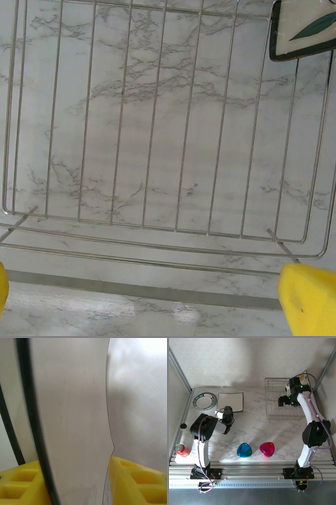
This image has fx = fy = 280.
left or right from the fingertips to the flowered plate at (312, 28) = right
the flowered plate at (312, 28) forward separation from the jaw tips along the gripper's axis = 159 mm
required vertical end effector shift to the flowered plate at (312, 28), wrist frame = 83 mm up
